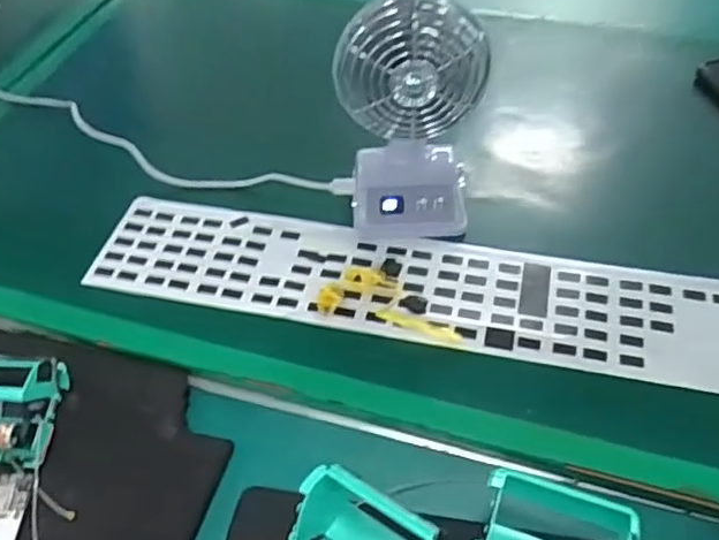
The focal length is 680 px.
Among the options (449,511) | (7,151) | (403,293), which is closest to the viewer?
(449,511)

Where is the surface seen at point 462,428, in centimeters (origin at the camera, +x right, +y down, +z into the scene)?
(5.9, 9.1, 38.8)

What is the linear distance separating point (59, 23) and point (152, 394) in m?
0.46

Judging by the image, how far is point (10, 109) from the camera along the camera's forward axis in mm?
612

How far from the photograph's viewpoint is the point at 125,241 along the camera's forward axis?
49.5 centimetres

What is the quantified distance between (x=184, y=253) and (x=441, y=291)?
0.608ft

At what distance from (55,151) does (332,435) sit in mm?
417

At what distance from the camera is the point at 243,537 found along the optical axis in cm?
36.0

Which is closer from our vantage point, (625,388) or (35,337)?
(625,388)

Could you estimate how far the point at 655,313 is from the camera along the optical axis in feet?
1.43

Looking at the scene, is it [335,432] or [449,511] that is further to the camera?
[335,432]

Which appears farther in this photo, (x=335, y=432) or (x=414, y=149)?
(x=414, y=149)

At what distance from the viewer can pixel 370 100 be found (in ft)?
1.32

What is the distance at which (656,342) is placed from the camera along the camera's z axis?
1.379 feet

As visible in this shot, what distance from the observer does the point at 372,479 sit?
38.4 centimetres

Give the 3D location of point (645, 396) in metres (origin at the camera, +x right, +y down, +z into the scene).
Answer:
(0.172, 0.076, 0.407)

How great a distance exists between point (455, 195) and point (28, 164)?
0.40 metres

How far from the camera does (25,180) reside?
62.0cm

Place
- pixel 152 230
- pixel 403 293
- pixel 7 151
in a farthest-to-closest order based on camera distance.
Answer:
pixel 7 151, pixel 152 230, pixel 403 293

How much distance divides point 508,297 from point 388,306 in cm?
8.0

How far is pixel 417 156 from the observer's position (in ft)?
1.61

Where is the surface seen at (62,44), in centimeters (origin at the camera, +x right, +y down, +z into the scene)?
(-29.5, -22.4, 66.7)

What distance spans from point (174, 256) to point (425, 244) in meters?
0.18
